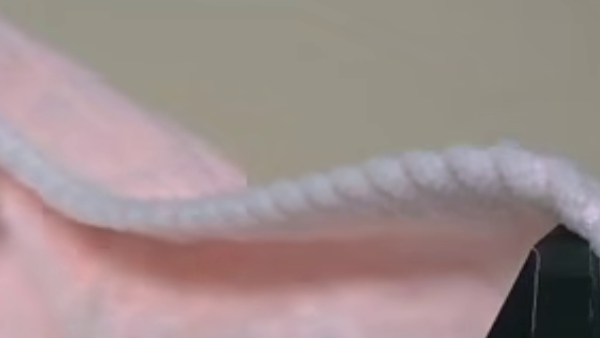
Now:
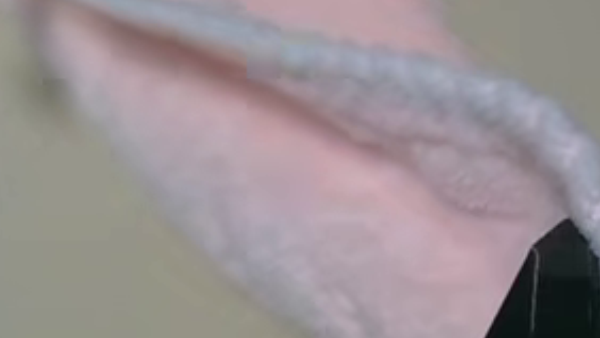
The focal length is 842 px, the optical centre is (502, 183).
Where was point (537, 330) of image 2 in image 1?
on the gripper
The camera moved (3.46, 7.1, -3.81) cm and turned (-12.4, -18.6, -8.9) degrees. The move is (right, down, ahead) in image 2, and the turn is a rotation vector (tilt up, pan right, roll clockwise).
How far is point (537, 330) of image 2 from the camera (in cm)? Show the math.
In image 1: it moves with the camera, so can't triangulate
Depth by eye ≈ 9.7 cm
